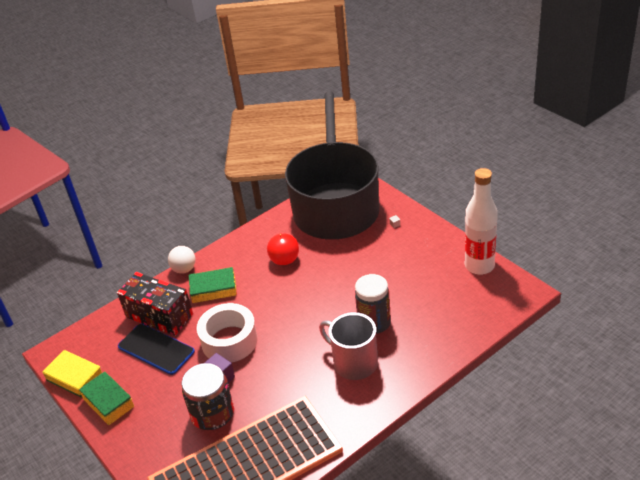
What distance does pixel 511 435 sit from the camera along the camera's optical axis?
2429 mm

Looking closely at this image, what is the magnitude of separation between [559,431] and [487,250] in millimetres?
1007

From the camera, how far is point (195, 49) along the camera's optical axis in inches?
170.42

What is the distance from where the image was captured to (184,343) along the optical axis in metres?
1.62

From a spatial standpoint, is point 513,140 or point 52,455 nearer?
point 52,455

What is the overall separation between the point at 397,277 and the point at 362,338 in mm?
196

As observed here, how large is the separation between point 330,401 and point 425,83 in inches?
103.49

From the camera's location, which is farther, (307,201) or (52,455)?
(52,455)

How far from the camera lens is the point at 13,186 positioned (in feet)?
9.16

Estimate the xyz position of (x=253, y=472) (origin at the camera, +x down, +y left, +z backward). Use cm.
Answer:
(37.9, 10.8, -137.6)

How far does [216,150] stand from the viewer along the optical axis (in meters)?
3.64

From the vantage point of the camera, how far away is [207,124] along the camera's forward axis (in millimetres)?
3797

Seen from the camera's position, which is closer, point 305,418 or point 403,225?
point 305,418

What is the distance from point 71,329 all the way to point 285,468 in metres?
0.57

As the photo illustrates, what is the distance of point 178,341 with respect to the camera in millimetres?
1620

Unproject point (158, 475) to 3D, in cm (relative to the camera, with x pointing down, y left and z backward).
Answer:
(38.8, 26.6, -139.0)

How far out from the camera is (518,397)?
2.52 meters
